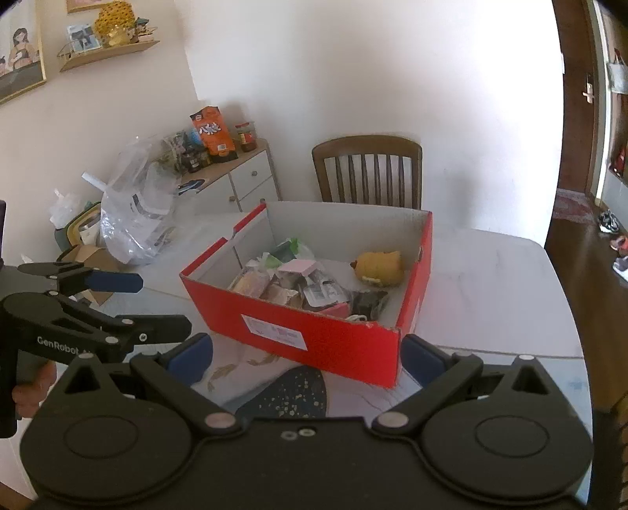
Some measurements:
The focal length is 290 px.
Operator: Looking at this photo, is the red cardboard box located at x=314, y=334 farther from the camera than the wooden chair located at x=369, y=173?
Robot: No
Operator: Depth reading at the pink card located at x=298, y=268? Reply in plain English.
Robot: About 41.8cm.
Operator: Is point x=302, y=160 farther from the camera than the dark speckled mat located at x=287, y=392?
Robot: Yes
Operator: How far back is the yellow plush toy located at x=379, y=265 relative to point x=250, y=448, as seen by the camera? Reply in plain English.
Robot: 35.7cm more distance.
